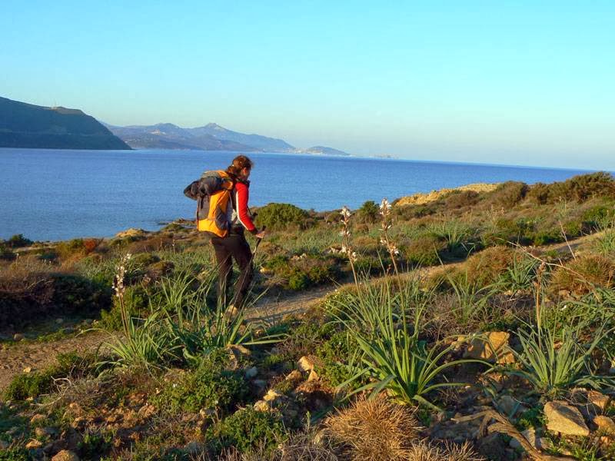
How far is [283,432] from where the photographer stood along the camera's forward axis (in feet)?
13.2

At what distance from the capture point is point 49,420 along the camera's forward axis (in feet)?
15.5

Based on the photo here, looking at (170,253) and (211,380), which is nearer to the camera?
(211,380)

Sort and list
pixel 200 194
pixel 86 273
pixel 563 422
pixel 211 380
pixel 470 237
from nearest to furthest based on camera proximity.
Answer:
1. pixel 563 422
2. pixel 211 380
3. pixel 200 194
4. pixel 86 273
5. pixel 470 237

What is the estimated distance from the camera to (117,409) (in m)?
4.83

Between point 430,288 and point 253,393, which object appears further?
point 430,288

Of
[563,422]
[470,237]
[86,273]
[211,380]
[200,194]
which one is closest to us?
[563,422]

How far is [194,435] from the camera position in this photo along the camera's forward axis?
167 inches

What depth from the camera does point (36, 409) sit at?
5004 millimetres

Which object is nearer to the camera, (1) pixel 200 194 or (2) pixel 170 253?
(1) pixel 200 194

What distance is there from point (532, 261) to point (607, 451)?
4261 millimetres

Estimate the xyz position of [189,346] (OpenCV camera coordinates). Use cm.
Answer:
(-113, 111, 561)

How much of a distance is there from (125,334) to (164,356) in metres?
0.43

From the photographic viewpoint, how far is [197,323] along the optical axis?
594 cm

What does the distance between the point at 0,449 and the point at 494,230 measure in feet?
38.1

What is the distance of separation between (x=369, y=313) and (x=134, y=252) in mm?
16974

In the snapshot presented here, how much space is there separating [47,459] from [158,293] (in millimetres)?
3950

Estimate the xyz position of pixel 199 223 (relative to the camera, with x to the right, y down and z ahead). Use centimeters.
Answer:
(-128, -9, 693)

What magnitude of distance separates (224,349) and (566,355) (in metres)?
2.89

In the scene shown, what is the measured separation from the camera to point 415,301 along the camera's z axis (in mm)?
5820

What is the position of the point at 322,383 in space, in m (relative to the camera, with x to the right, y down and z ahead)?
(0.12, 1.27, 4.86)

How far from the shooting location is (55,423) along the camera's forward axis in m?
4.66

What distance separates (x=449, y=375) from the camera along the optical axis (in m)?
4.89
